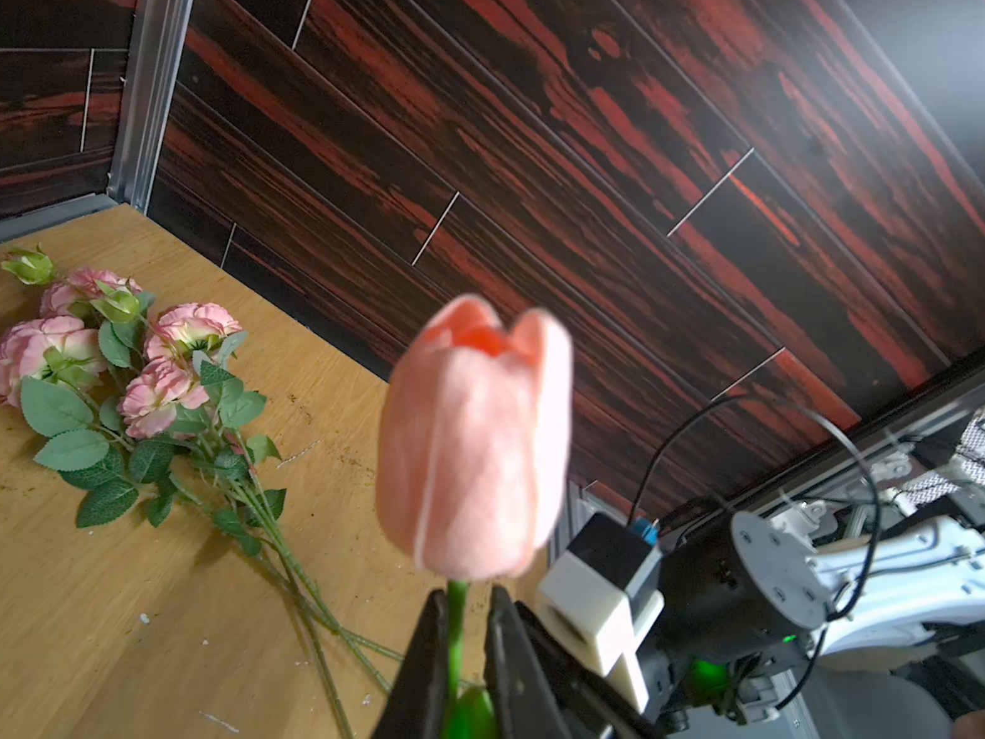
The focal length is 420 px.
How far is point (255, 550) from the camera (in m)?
0.371
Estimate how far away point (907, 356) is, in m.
0.539
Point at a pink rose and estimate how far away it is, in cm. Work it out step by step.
Pixel: (162, 387)
Opposite edges: (140, 373), (172, 422)
Apparent span = √((172 − 140)² + (422 − 373)²) = 59 px
True span ≈ 4.5 cm
Depth = focal length × true span ÷ apparent span = 420 × 4.5 ÷ 59 = 32.0 cm
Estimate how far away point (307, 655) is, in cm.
35.4
